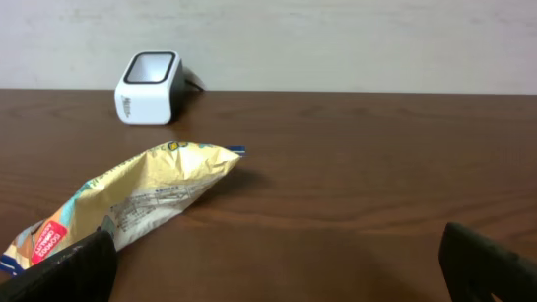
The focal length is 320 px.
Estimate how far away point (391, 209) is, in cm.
33.5
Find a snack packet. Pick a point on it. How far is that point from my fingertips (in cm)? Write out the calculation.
Where the fingertips would meet: at (270, 257), depth ~ 9.5 cm
Snack packet: at (123, 203), depth ~ 27.8 cm
Forward = object depth - fingertip depth = 27.8 - 9.5 = 18.3 cm
Right of the fingertips ~ -12.8 cm
Down from the fingertips ~ 2.1 cm
Straight-line distance = sqrt(forward**2 + right**2 + down**2) = sqrt(18.3**2 + (-12.8)**2 + 2.1**2) = 22.4 cm
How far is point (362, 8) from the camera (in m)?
0.53
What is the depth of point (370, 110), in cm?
53.4
